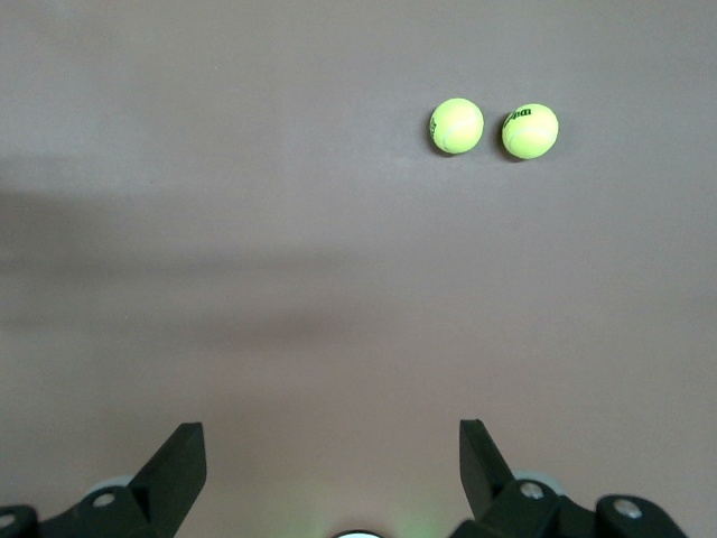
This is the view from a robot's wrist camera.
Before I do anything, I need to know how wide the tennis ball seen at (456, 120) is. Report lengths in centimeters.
6.7 cm

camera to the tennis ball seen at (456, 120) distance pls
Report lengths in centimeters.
53.0 cm

